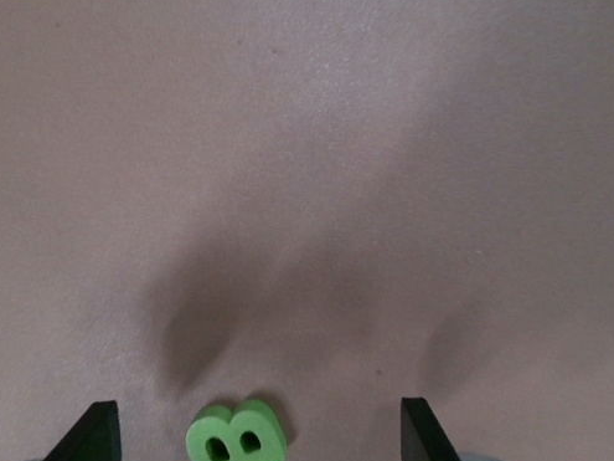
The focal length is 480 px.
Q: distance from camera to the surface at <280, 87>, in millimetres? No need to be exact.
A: About 156 mm
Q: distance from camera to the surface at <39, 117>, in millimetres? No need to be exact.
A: About 160 mm
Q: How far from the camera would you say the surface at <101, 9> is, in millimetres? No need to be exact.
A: About 155 mm
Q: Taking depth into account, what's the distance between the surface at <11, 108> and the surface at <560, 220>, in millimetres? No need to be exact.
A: About 187 mm
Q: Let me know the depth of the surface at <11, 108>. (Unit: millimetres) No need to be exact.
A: About 160 mm
